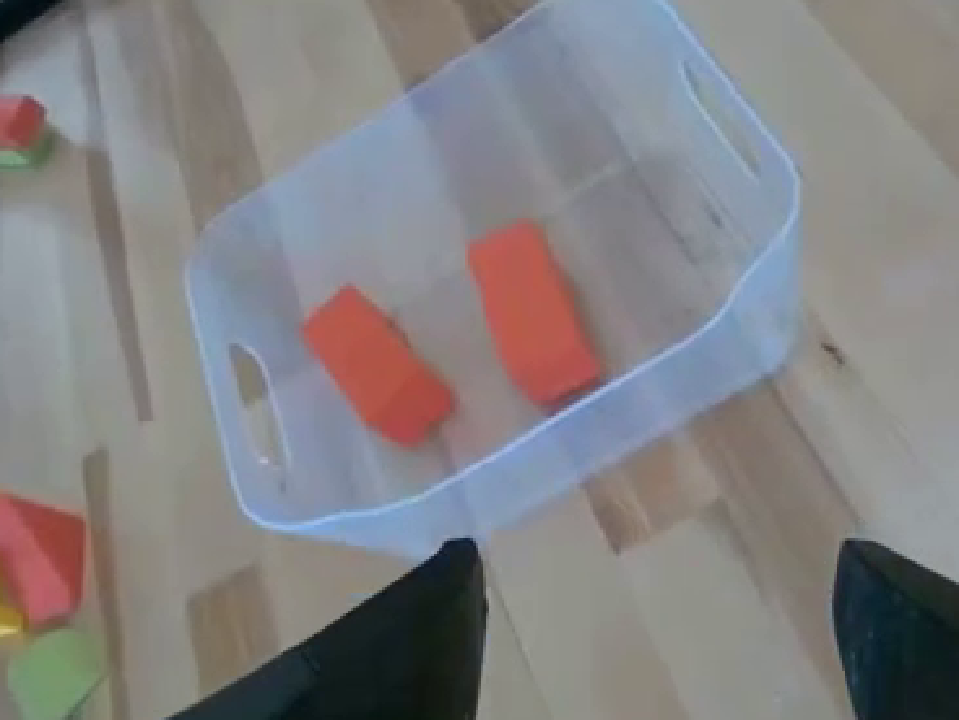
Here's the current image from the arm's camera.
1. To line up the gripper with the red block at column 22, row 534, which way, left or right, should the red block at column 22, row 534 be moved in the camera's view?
right
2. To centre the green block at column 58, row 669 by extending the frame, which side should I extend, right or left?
left
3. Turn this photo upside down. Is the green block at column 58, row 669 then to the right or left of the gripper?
right
